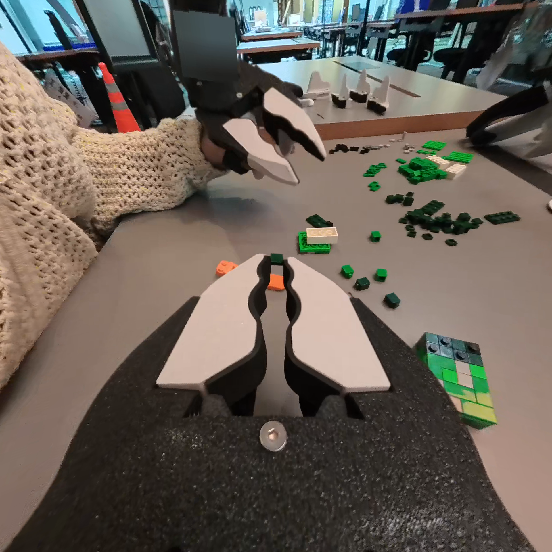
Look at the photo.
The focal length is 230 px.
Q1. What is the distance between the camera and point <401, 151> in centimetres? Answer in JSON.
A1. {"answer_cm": 42.1}

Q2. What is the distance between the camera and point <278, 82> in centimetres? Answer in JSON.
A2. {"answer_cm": 24.5}

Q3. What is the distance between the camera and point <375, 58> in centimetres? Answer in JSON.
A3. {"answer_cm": 382.6}

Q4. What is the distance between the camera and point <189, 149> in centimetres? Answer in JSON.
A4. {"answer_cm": 29.2}

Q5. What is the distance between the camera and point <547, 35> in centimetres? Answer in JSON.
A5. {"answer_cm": 316.7}

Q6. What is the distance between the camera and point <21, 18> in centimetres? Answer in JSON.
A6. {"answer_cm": 312.1}

